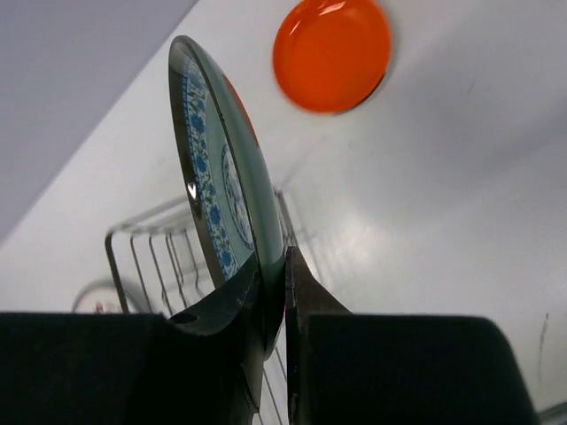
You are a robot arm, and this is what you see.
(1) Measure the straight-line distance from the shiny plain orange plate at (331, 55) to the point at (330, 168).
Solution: ~145 mm.
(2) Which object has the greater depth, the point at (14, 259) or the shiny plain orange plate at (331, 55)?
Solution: The point at (14, 259).
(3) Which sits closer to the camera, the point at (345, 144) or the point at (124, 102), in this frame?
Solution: The point at (345, 144).
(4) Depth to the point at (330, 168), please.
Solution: ~453 mm.
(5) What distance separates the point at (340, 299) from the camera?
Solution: ~456 mm.
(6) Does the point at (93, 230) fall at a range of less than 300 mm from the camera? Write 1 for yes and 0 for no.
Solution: 0
